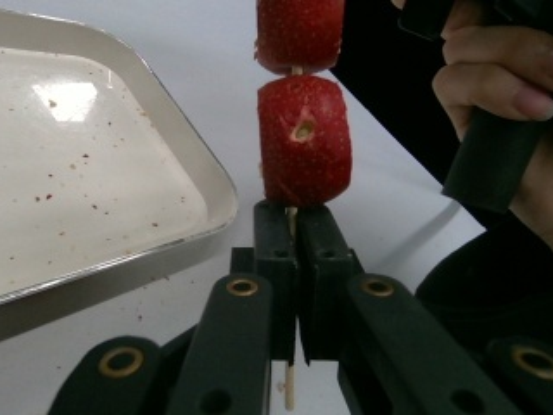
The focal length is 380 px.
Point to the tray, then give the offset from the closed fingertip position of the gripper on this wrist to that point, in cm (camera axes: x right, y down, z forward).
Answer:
(211, 185), offset (-3.6, -1.9, 8.3)

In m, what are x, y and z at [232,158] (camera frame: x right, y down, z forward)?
(-0.029, -0.032, 0.242)

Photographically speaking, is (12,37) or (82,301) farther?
(12,37)

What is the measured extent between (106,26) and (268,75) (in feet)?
0.52

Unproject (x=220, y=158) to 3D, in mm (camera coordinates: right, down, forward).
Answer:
(-36, -31, 235)

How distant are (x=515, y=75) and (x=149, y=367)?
0.498 ft

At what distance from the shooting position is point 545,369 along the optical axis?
5.8 centimetres

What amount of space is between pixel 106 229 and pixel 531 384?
145 millimetres

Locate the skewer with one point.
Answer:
(292,218)

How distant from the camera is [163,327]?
142mm

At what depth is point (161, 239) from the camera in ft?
0.54

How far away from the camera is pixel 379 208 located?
317 millimetres

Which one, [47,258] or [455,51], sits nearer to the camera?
[47,258]

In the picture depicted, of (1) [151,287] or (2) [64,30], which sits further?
(2) [64,30]

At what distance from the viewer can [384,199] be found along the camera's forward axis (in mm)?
334

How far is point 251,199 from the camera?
0.742 ft

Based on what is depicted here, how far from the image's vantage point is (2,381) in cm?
10.3

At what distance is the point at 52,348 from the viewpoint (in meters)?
0.12

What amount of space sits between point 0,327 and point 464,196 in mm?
175
